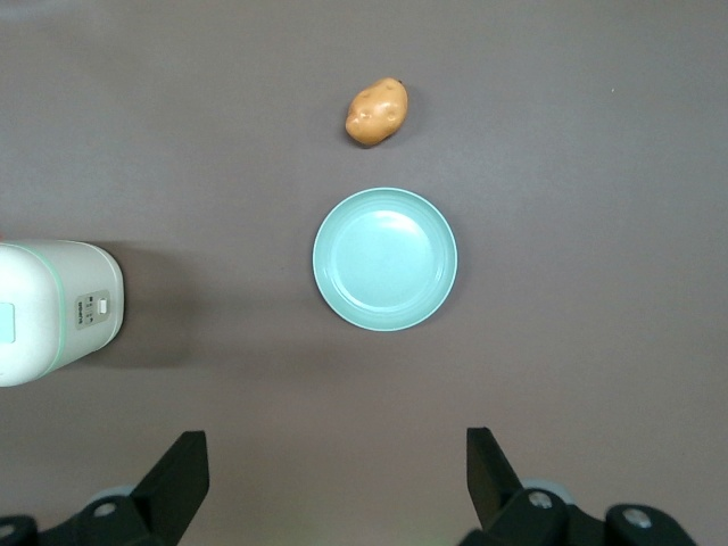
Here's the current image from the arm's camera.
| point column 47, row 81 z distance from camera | 613 millimetres. |
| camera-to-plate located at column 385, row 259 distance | 614 millimetres. |
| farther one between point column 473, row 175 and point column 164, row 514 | Point column 473, row 175. |
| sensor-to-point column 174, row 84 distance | 607 millimetres. |
